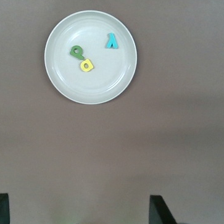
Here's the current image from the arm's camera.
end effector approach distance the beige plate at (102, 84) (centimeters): 39.7
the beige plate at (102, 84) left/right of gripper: right
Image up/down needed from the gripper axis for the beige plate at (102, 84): up
